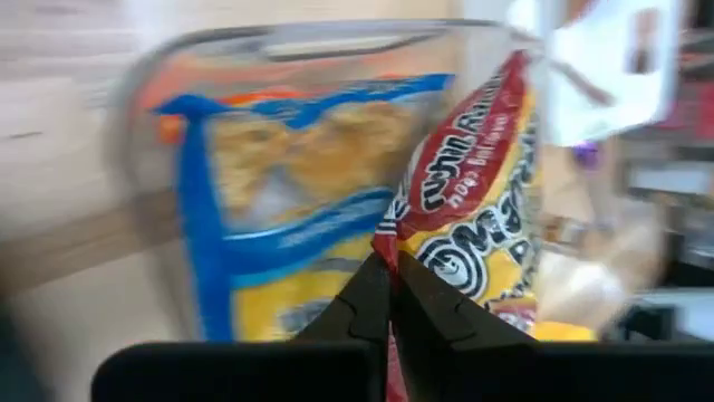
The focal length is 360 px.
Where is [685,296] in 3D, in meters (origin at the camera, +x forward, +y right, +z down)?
(0.620, 0.566, 0.160)

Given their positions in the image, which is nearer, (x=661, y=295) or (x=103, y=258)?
(x=103, y=258)

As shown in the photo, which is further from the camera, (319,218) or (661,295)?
(661,295)

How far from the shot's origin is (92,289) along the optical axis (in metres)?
0.178

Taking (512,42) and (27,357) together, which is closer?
(27,357)

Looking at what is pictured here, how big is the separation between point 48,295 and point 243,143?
11.7cm

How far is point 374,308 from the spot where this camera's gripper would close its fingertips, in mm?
41

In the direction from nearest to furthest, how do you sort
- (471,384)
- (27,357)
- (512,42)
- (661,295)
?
(471,384), (27,357), (512,42), (661,295)

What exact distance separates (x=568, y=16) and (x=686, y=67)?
7.08 inches

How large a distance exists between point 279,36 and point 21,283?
17.7 cm

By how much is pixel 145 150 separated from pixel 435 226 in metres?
0.150

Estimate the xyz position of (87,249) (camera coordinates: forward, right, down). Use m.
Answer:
(0.175, -0.133, 0.022)

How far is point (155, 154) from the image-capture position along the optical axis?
0.603ft

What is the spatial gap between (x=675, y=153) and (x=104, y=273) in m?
0.578

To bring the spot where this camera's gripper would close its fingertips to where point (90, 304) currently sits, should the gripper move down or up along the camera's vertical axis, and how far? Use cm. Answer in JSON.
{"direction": "down", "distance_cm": 3.1}

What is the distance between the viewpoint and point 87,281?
0.580 feet

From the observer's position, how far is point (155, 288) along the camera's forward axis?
0.195 m

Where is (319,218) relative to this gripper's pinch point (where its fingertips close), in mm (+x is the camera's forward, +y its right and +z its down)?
(99, -33, -11)

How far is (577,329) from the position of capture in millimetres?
424

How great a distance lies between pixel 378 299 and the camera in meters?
0.073

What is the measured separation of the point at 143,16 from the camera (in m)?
0.171

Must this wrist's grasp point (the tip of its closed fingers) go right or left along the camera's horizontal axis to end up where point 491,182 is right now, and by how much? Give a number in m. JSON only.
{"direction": "right", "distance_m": 0.041}

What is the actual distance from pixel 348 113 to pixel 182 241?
0.407 feet

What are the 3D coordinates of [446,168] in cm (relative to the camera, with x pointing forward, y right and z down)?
(13.9, 3.4, -1.4)

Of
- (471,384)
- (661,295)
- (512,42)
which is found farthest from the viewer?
(661,295)

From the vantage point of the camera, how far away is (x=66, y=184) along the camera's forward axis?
166 millimetres

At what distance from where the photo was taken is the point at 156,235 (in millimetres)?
190
